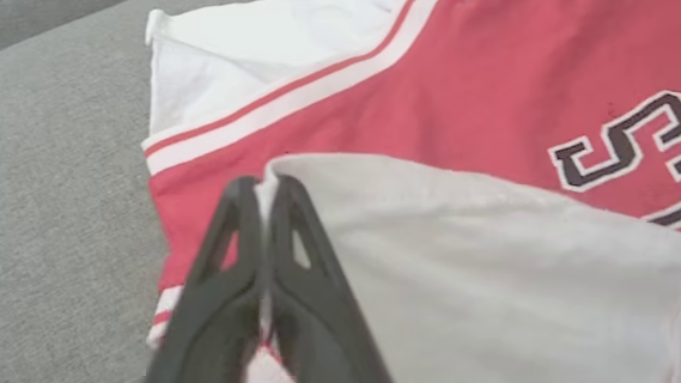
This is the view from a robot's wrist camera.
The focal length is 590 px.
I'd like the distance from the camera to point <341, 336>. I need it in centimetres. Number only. 7.5
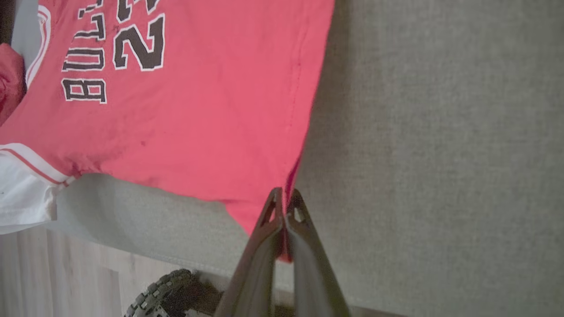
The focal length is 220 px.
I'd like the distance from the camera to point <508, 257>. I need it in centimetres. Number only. 11.5
